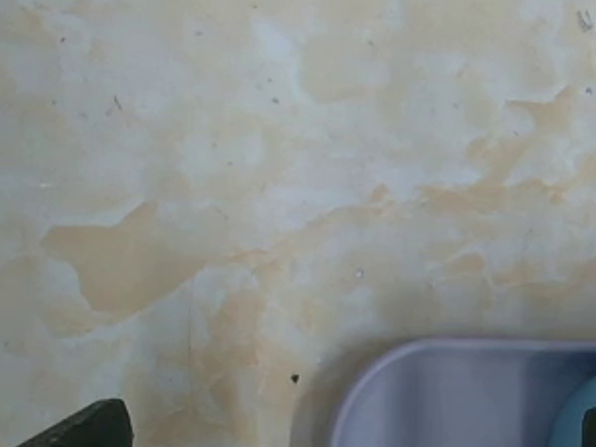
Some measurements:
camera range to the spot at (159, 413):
21.3 centimetres
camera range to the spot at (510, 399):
23.8 centimetres
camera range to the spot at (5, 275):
21.0 centimetres
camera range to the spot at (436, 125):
25.2 centimetres
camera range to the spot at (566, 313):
25.3 centimetres
